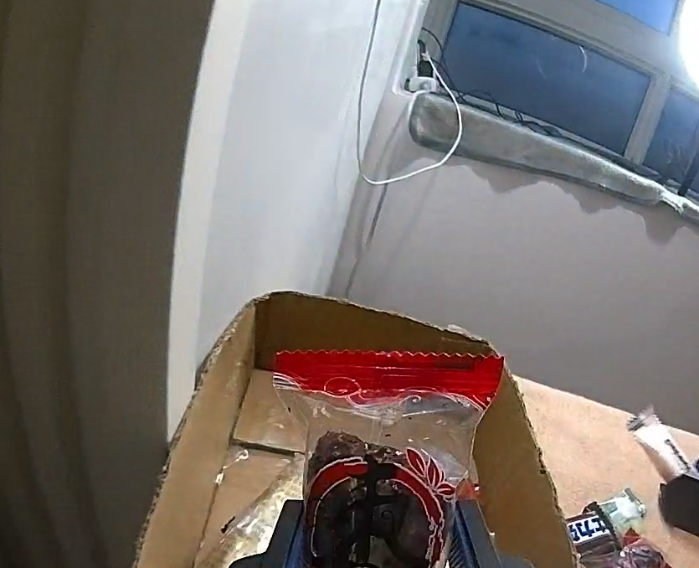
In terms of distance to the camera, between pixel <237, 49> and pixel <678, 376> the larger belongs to pixel <678, 376>.
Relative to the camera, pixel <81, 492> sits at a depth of 21.8 centimetres.
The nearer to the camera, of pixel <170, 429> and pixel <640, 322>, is pixel <170, 429>.
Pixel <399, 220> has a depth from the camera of 82.0 centimetres.
